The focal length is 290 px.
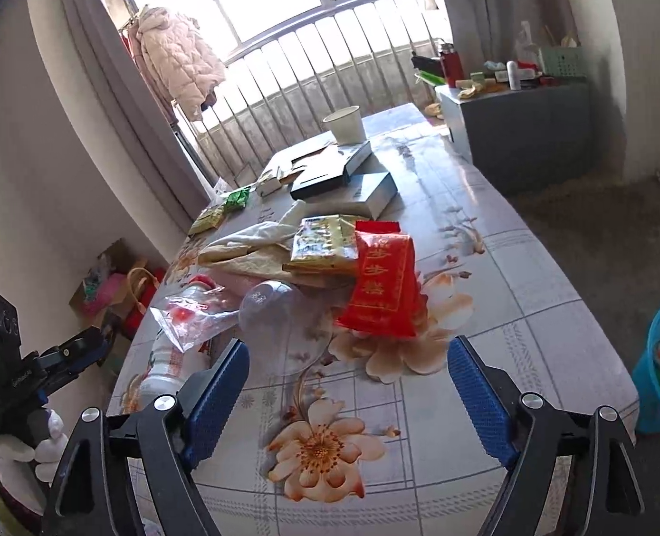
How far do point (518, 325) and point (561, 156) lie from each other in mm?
1056

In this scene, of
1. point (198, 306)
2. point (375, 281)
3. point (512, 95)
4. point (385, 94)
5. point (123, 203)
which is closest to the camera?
point (375, 281)

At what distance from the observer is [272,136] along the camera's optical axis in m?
2.212

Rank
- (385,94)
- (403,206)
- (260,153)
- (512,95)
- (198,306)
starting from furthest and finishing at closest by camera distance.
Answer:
(260,153) → (385,94) → (512,95) → (403,206) → (198,306)

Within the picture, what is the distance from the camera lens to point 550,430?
1.96 inches

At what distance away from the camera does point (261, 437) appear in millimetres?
201

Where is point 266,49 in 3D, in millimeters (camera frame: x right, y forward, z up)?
(-511, 1702, 1637)

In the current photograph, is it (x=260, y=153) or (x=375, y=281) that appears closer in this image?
(x=375, y=281)

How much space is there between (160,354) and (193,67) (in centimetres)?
192.6

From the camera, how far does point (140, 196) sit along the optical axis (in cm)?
114.0

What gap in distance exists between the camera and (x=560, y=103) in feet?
2.098

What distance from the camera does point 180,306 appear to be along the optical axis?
0.262m

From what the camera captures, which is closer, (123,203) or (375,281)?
(375,281)

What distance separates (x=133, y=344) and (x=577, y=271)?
1054 millimetres

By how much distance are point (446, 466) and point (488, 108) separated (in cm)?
97.3

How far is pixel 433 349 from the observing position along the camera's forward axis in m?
0.193

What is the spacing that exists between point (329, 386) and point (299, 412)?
32 millimetres

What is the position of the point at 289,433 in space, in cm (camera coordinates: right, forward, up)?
(-3.3, 19.5, -12.5)

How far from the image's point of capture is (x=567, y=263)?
0.632m

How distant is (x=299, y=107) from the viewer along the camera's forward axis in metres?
2.028

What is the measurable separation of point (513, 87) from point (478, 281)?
911 millimetres

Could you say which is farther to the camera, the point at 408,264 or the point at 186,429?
the point at 408,264

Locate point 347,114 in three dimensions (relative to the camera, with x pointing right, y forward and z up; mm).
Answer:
(28, 488, 286)
